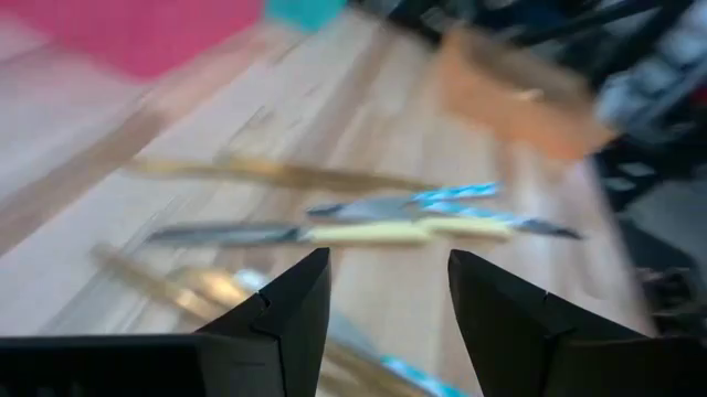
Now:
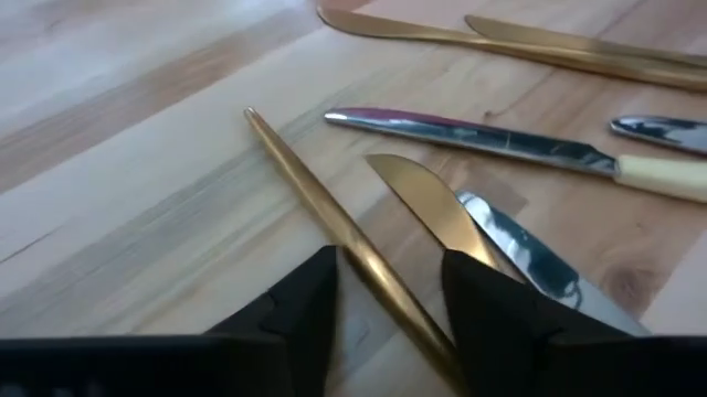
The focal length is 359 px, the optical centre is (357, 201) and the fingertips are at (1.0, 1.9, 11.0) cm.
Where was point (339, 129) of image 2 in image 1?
[160, 244]
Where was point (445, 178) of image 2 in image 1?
[229, 262]
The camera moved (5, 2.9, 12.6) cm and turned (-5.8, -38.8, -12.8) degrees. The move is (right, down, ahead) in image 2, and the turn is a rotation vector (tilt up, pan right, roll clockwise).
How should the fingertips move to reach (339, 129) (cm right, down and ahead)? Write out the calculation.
Same point in image 1: (160, 244)
Lens distortion: small
Corrected for the turn = (160, 244) rotated by (5.8, 38.8, 12.8) degrees = (419, 190)
Shift in x = 419 - 339 = 80 px
Pixels from centre = 419 - 357 = 62 px
Depth = (focal length * move right - pixels from centre * move ahead) / shift = (359 * 5 - 62 * 12.6) / 80 = (1795 - 781.2) / 80 = 1013.8 / 80 = 12.7 cm
Right of the camera = (x - centre x) * depth / focal length = (339 - 357) * 12.7 / 359 = -0.6 cm
Down from the camera = (y - centre y) * depth / focal length = (129 - 201) * 12.7 / 359 = -2.5 cm
Offset = (right, down, depth) - fingertips = (-0.6, -2.5, 12.7) - (1.0, 1.9, 11.0) = (-1.6, -4.4, 1.7) cm
Would the fingertips close on that exact spot? no
